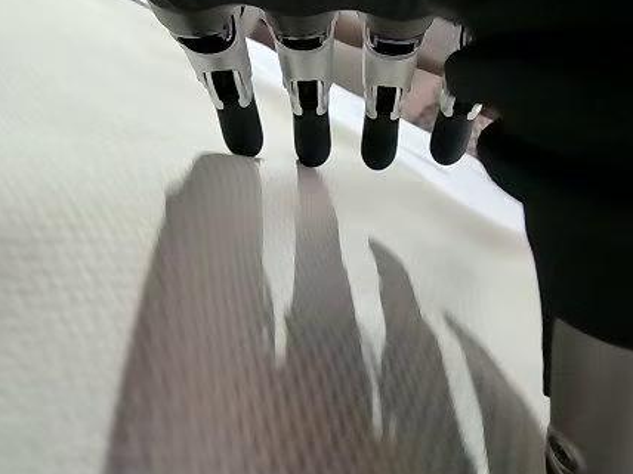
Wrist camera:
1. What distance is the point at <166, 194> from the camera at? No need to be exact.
roughly 12 cm
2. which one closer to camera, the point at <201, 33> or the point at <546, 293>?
the point at <546, 293>
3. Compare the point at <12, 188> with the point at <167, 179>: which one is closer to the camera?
the point at <12, 188>
